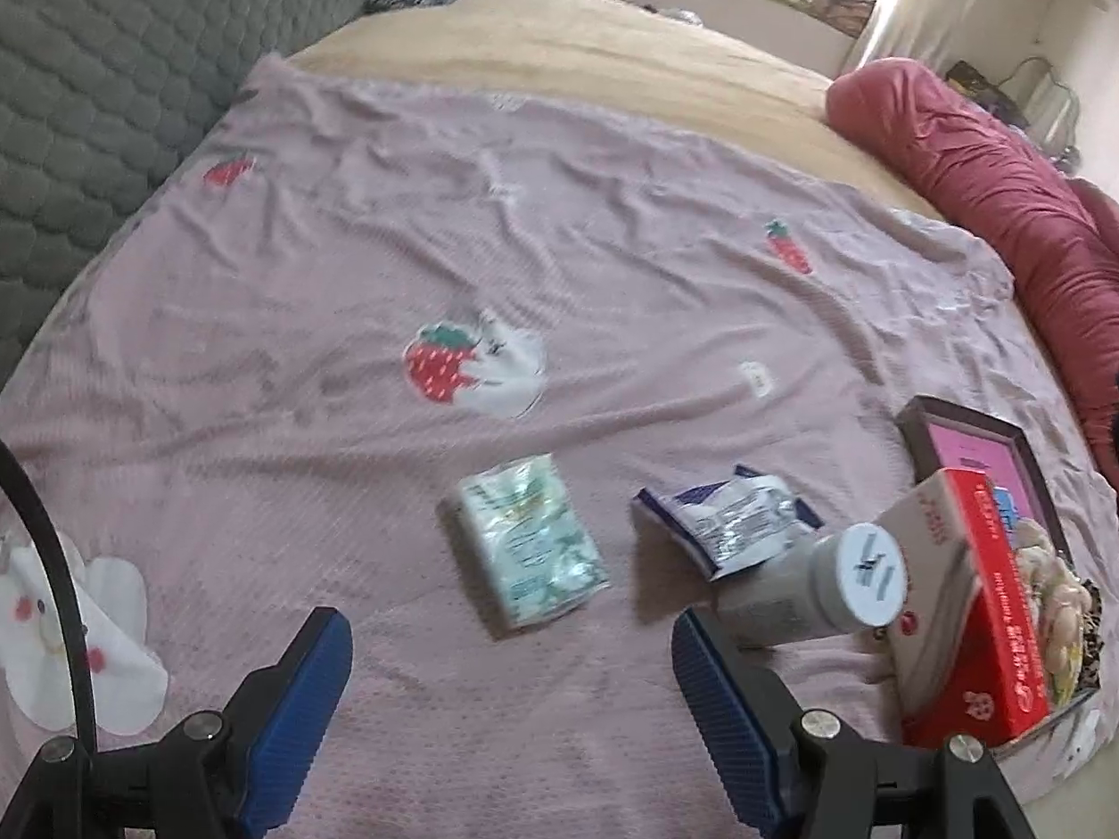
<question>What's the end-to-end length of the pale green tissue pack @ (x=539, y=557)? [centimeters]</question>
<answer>8 centimeters</answer>
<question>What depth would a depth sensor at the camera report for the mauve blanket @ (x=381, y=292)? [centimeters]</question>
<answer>36 centimeters</answer>
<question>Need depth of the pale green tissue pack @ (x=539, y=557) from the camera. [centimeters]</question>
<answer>26 centimeters</answer>
